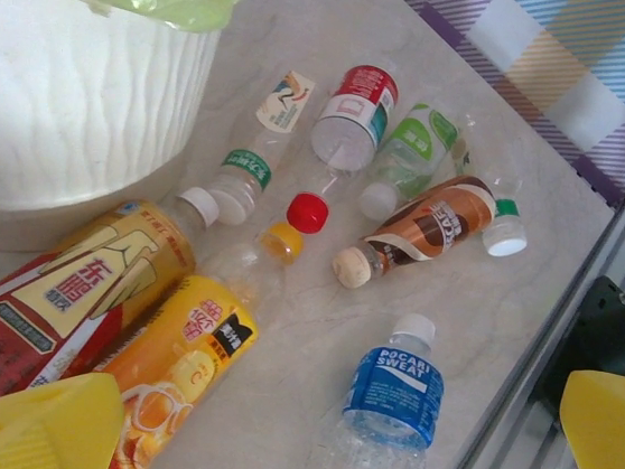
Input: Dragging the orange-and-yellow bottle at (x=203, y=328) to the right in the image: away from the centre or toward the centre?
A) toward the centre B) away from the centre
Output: A) toward the centre
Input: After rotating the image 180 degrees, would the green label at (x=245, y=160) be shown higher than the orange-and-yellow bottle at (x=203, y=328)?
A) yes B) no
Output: B) no
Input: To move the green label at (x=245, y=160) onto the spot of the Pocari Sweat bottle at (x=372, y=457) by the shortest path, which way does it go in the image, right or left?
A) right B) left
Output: A) right
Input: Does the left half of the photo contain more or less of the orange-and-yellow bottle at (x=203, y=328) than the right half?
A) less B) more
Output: B) more
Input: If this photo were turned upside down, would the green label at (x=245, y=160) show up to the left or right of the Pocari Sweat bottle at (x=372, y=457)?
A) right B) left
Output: A) right
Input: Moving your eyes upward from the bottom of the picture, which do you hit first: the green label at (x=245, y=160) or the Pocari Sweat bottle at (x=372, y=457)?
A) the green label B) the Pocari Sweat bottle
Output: B) the Pocari Sweat bottle
